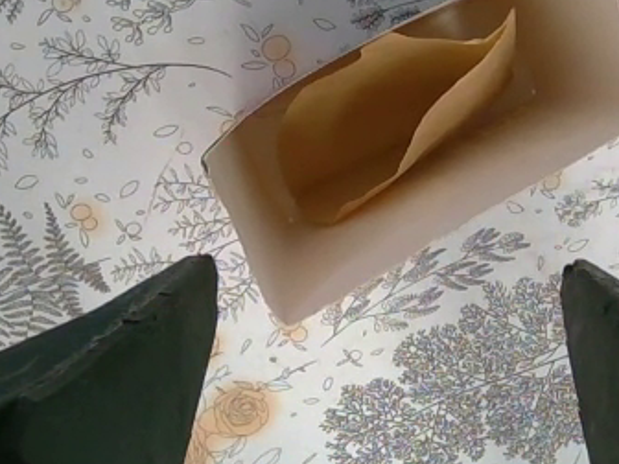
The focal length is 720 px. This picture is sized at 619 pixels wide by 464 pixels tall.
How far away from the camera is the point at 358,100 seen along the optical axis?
0.923ft

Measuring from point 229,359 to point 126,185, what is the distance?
0.320 ft

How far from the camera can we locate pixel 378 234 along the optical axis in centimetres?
23.8

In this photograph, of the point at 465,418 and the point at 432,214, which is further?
the point at 465,418

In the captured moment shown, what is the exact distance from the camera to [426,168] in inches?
11.04

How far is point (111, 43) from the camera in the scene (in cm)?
32.4

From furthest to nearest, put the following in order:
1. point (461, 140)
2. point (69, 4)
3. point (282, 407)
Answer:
point (282, 407) → point (69, 4) → point (461, 140)

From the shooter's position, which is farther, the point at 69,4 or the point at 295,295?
the point at 69,4

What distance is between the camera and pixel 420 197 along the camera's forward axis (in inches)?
9.70

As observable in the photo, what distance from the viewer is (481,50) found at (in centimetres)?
22.4

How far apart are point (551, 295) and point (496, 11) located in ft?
0.559

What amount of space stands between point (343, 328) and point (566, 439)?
13.5cm

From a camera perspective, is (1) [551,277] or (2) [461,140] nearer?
(2) [461,140]

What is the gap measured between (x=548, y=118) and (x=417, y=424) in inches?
7.18

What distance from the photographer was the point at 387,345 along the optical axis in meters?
0.360

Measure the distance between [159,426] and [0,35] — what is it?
10.23 inches

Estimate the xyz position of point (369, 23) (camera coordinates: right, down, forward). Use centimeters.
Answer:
(2.7, -9.5, 32.2)

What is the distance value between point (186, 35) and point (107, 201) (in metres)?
0.084

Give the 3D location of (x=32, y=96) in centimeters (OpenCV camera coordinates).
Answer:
(-12.2, -6.1, 33.0)

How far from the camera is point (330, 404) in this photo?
0.367m

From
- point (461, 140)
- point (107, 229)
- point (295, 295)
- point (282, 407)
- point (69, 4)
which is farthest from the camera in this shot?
point (282, 407)

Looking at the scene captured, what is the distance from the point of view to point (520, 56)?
1.011 feet

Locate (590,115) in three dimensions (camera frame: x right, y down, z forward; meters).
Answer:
(0.094, -0.039, 0.230)
